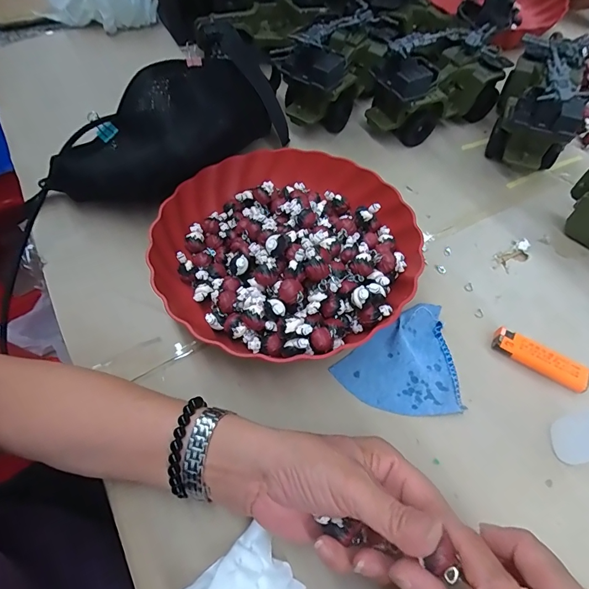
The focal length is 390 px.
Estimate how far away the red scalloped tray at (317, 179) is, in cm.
37.5
